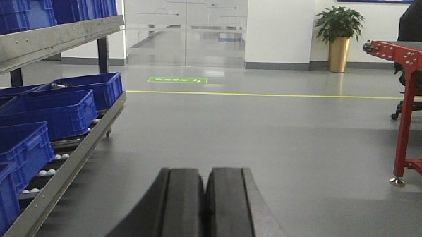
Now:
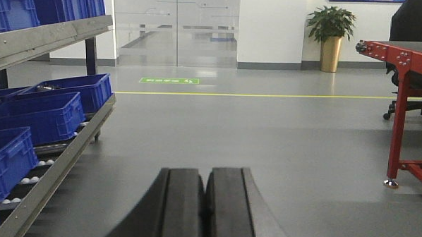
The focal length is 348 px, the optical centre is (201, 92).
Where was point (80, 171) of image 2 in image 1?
[93, 167]
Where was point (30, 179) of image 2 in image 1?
[47, 171]
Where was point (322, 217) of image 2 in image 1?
[328, 213]
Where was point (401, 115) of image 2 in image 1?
[407, 114]
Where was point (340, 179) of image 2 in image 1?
[347, 177]
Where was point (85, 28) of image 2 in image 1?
[99, 28]
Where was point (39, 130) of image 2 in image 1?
[55, 125]
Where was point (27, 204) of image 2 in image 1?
[45, 194]
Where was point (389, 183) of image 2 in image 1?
[395, 181]
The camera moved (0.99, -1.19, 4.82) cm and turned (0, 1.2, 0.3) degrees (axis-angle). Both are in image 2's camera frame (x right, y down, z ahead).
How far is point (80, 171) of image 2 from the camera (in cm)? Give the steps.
In image 1: (93, 167)
Lens distortion: small
With the camera's turn undone = (93, 167) rotated by (0, -1.2, -0.3) degrees = (85, 168)
Disparity in x = 85 - 80 = 5 px, too small to triangulate
Depth by eye ≈ 203.8 cm
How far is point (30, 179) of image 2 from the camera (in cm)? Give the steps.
In image 1: (47, 171)
Lens distortion: small
With the camera's turn undone = (47, 171) rotated by (0, -1.2, -0.3) degrees = (39, 173)
Disparity in x = 39 - 30 = 9 px, too small to triangulate
Depth by eye ≈ 131.1 cm
